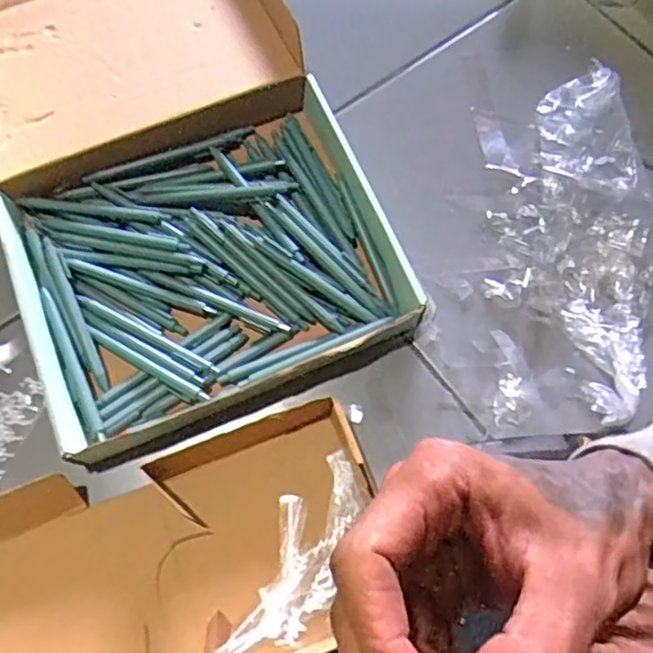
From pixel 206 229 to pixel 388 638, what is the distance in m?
0.429

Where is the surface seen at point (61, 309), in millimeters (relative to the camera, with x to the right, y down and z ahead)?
(-223, -15, 557)

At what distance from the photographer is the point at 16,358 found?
561 mm

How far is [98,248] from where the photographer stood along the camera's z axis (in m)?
0.568

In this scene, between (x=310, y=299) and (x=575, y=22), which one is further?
(x=575, y=22)

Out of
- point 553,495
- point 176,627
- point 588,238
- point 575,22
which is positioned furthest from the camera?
point 575,22

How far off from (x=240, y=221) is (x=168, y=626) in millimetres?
328

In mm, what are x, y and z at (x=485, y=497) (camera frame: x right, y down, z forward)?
(52, 56, 223)

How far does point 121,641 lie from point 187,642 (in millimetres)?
48

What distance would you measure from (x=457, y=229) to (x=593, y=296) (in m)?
0.128

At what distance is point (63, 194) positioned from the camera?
581 mm

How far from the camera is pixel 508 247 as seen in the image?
0.580 meters

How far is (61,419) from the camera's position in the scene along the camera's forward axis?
531mm

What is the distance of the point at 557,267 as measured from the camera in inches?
22.34

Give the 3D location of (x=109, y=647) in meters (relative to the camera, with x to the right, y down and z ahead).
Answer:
(-0.158, 0.231, 0.502)

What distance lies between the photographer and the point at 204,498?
1.769ft

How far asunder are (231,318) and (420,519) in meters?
0.369

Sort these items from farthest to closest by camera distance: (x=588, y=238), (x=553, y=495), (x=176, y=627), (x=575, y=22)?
1. (x=575, y=22)
2. (x=588, y=238)
3. (x=176, y=627)
4. (x=553, y=495)

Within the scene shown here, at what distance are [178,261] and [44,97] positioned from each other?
21.1cm

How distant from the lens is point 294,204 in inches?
22.83

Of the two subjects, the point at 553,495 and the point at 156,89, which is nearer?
the point at 553,495

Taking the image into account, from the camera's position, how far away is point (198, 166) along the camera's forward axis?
1.953 ft

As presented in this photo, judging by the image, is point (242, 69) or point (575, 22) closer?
point (242, 69)
